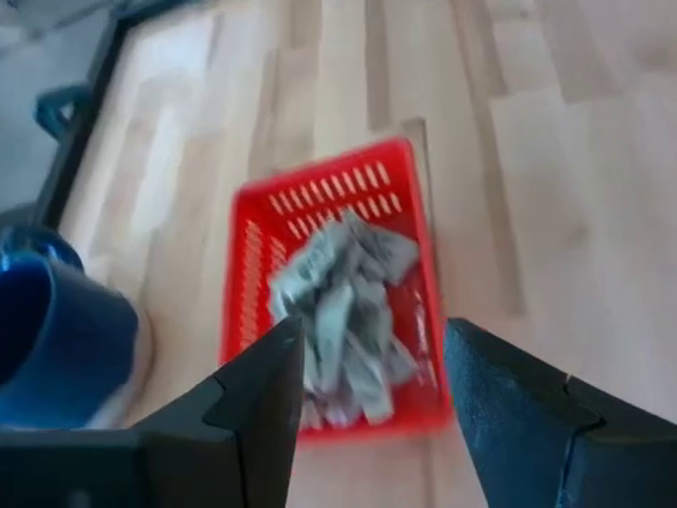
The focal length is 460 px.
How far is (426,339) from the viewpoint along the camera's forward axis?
9.77 inches

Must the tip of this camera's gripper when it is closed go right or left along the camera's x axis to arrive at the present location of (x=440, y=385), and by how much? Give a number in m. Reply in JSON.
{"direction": "right", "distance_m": 0.038}

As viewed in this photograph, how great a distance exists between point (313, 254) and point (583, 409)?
0.20 meters

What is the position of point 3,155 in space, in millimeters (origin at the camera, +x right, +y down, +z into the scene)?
(-1789, -524, 2398)

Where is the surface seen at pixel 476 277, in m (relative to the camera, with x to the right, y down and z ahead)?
(0.077, 0.013, 0.257)

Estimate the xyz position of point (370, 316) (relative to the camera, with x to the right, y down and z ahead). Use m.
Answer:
(0.017, 0.034, 0.245)

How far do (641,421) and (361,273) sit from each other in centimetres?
20.6

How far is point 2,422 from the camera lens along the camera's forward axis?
249 millimetres

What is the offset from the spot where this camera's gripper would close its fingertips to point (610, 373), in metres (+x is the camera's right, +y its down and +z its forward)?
(0.117, 0.035, 0.102)

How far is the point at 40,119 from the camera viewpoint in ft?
1.65

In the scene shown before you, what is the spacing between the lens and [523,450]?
0.07m

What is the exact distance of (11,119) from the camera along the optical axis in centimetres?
255.7

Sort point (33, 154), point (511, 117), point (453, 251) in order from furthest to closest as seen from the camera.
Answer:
point (33, 154)
point (511, 117)
point (453, 251)

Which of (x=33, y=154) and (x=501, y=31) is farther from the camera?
(x=33, y=154)

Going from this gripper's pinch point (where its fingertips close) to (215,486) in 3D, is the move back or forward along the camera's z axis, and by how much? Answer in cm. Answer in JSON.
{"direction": "back", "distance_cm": 6.0}

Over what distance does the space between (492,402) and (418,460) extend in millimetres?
165

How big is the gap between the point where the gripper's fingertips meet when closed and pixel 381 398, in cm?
11.4

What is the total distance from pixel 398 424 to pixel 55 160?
46.2 centimetres

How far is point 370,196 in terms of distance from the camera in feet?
0.92

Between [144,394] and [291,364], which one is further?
[144,394]

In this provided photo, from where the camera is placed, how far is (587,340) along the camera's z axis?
22.2cm

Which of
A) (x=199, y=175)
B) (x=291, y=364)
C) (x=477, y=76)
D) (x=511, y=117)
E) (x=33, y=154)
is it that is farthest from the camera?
(x=33, y=154)

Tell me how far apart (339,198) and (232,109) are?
0.19 m

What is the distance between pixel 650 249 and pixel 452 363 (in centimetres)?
18.7

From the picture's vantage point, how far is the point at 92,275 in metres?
0.39

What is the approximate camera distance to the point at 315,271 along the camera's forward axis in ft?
0.80

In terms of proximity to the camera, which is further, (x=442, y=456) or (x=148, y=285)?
(x=148, y=285)
